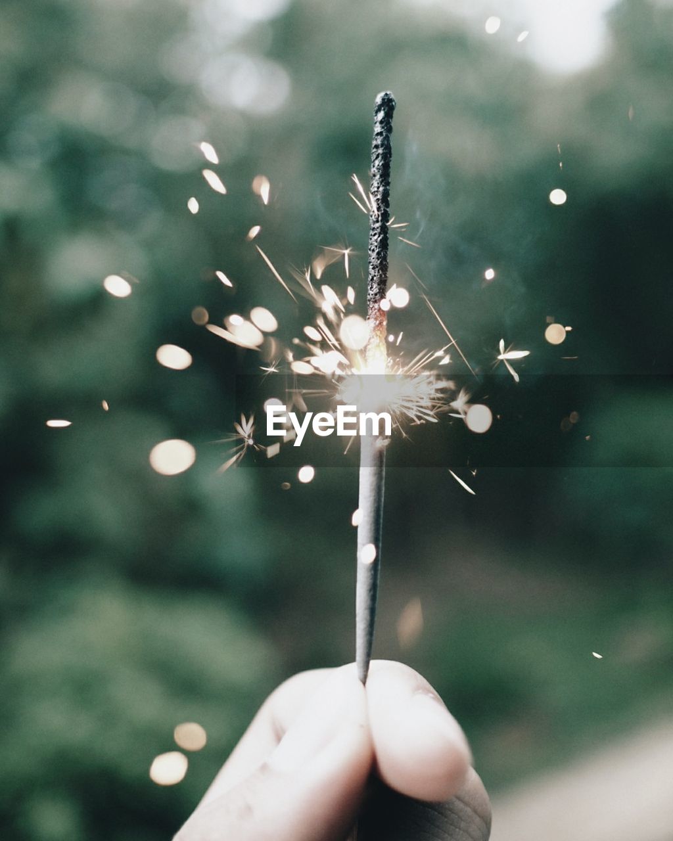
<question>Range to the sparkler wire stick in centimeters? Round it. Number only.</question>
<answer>18</answer>
